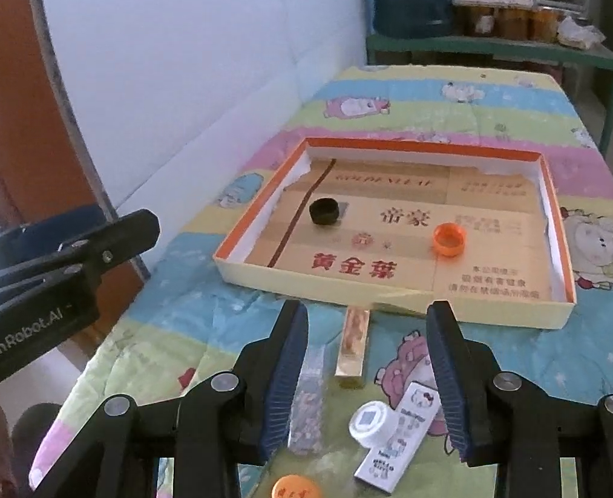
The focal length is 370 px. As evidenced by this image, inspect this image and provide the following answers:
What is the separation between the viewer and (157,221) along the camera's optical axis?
171 millimetres

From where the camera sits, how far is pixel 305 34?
633 mm

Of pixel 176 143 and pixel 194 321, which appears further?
pixel 176 143

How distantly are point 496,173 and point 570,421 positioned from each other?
0.390m

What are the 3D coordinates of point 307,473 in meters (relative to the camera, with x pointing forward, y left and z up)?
(0.208, 0.005, -0.143)

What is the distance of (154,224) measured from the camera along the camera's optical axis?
169 millimetres

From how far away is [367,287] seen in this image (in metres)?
0.272

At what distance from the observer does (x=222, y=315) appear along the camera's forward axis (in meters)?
0.317

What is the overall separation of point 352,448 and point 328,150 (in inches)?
14.09

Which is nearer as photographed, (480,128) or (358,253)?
(358,253)

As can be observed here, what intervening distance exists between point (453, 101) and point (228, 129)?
0.382 metres

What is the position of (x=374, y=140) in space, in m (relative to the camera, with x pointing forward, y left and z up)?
(0.435, -0.081, 0.132)

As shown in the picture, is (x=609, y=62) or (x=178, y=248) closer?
(x=178, y=248)

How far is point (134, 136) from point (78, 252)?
10.25 inches

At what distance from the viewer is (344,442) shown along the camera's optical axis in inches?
8.62

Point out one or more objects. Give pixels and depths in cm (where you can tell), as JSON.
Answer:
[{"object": "gold bar", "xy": [354, 346], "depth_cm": 25.4}, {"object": "white printed box", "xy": [397, 440], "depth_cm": 20.3}, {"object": "tray", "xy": [424, 149], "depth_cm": 41.5}, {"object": "white cap", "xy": [374, 423], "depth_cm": 20.6}, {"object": "clear bead tube", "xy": [306, 404]}, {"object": "orange lid", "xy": [296, 495], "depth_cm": 18.8}]

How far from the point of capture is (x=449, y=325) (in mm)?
100

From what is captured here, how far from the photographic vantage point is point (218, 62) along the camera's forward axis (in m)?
0.433
